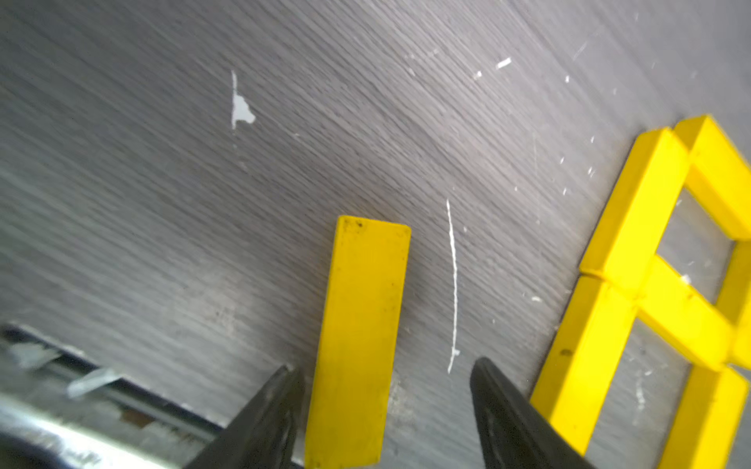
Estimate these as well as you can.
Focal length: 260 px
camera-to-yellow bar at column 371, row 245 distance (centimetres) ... 9.6
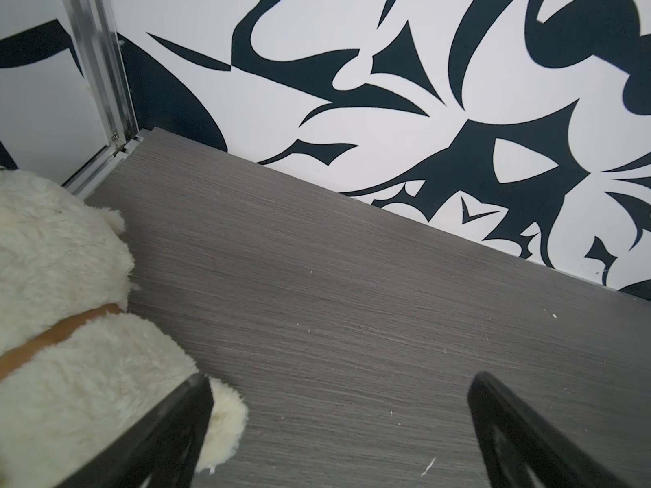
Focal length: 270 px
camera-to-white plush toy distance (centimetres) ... 18.0
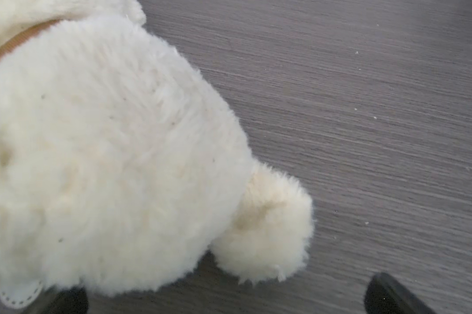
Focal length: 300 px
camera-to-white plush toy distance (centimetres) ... 8.3
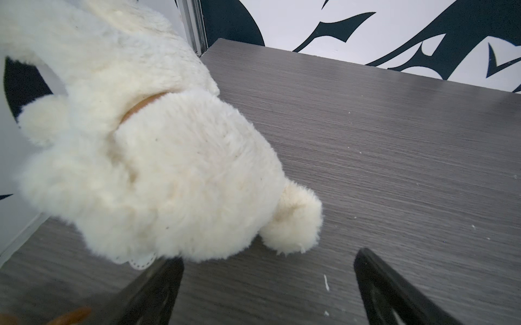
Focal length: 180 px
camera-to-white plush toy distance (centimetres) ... 8.3
